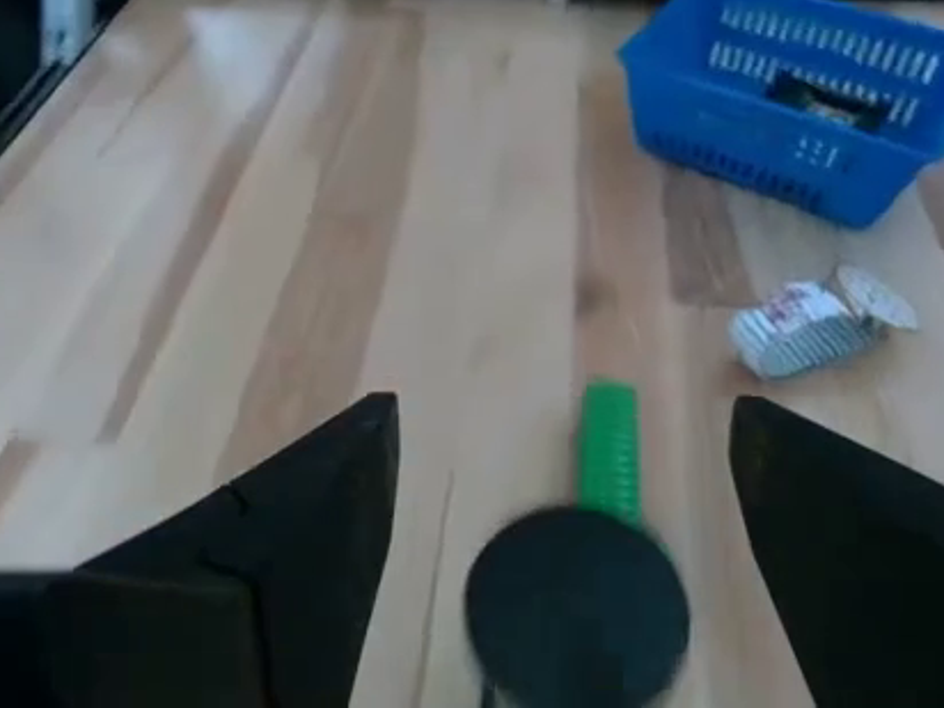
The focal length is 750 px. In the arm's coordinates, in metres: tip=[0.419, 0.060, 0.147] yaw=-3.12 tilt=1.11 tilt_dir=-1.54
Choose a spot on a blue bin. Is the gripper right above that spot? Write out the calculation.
Blue bin: pixel (805, 90)
Going straight down, the gripper lands at: (549, 589)
Offset right in the picture: about 0.162 m
Offset up in the picture: about 0.311 m
Picture right, in the arm's axes = (cos(yaw), sin(yaw)) = (cos(-3.12), sin(-3.12)) = (-1.000, -0.022)
Picture up, in the arm's axes = (-sin(yaw), cos(yaw)) = (0.022, -1.000)
Move = offset right * picture right + offset up * picture up = 0.162 * (-1.000, -0.022) + 0.311 * (0.022, -1.000) = (-0.155, -0.315) m
Target = tip + move = (0.419, 0.060) + (-0.155, -0.315) = (0.264, -0.255) m
Length of the move = sqrt((-0.155)^2 + (-0.315)^2) = 0.351 m
Lined up (within 0.02 m)? 0.351 >= 0.02, so no
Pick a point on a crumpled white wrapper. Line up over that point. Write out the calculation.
Crumpled white wrapper: pixel (814, 324)
Going straight down, the gripper lands at: (549, 589)
Offset right in the picture: about 0.109 m
Offset up in the picture: about 0.126 m
Picture right, in the arm's axes = (cos(yaw), sin(yaw)) = (cos(-3.12), sin(-3.12)) = (-1.000, -0.022)
Picture up, in the arm's axes = (-sin(yaw), cos(yaw)) = (0.022, -1.000)
Move = offset right * picture right + offset up * picture up = 0.109 * (-1.000, -0.022) + 0.126 * (0.022, -1.000) = (-0.106, -0.128) m
Target = tip + move = (0.419, 0.060) + (-0.106, -0.128) = (0.313, -0.068) m
Length of the move = sqrt((-0.106)^2 + (-0.128)^2) = 0.166 m
Lined up already (within 0.02 m)? 0.166 >= 0.02, so no
